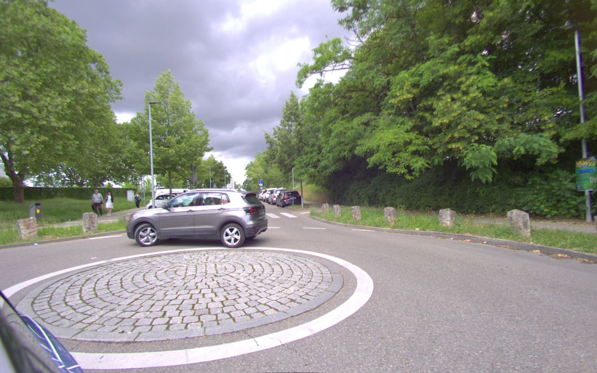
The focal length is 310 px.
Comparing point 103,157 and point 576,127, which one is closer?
point 576,127

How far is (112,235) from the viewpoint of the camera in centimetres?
1070

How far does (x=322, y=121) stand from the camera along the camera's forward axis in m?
21.6

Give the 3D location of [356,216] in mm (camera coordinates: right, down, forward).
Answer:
(2686, 1286, 13279)

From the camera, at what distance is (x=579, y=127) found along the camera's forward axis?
9517mm

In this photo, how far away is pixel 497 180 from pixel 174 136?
18419 millimetres

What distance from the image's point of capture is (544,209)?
34.2ft

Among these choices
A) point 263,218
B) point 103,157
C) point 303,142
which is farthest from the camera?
point 103,157

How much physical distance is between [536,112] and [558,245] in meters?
5.66

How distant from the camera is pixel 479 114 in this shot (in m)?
9.99

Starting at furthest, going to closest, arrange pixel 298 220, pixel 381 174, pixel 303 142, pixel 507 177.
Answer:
pixel 303 142
pixel 381 174
pixel 298 220
pixel 507 177

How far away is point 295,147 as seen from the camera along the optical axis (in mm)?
23564

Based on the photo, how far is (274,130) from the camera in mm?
23729

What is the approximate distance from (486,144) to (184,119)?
58.6 ft

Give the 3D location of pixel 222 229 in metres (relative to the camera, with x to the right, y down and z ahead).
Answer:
(-1.91, 1.15, 8.28)

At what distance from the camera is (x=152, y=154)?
63.8 ft

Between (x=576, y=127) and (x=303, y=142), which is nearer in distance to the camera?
(x=576, y=127)

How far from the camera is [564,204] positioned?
33.7ft

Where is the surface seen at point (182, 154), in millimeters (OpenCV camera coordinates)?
(-7508, -2023, 20907)

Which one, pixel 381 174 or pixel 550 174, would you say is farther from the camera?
pixel 381 174

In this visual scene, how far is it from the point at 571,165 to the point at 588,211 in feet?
7.04

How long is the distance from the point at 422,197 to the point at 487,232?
23.2 ft

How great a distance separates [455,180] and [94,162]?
37.3 meters
